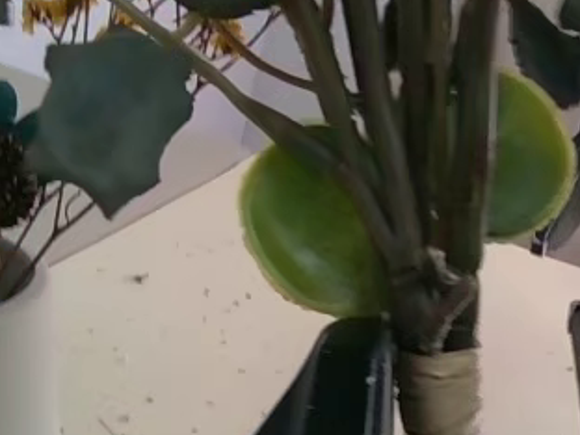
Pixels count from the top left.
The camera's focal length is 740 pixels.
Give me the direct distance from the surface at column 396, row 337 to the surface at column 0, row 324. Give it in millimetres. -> 122 mm
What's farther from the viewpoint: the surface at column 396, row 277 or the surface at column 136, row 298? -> The surface at column 136, row 298
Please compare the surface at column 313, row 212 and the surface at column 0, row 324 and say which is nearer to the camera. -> The surface at column 313, row 212
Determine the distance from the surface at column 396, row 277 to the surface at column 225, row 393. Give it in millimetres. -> 320 mm
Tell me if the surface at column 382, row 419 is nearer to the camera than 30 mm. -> No
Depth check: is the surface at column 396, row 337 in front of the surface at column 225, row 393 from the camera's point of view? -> Yes
